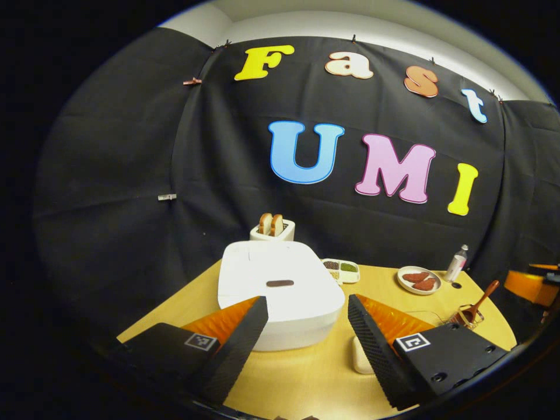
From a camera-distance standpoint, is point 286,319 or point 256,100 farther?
point 256,100

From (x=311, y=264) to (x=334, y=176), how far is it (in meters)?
0.488

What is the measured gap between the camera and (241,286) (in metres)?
0.315

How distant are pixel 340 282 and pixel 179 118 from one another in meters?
1.132

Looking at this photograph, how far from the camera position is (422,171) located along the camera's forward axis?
62.5 cm

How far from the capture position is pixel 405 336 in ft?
0.194

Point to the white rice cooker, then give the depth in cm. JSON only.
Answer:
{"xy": [281, 291], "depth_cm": 30.0}

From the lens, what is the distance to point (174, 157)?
81.7cm

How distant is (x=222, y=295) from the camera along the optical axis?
283 millimetres

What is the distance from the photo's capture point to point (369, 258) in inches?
30.18

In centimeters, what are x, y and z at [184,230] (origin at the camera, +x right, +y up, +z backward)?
(-51.3, -11.6, -90.1)

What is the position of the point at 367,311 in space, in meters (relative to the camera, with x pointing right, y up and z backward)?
(0.057, -0.080, -0.099)

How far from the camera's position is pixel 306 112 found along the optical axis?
710mm

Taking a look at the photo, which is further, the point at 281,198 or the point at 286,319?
the point at 281,198

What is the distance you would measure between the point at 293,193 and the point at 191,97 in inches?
32.67

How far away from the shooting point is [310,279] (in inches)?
13.46

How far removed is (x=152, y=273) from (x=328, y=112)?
1215mm

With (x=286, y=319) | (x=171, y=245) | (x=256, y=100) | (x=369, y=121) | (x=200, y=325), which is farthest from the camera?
(x=171, y=245)
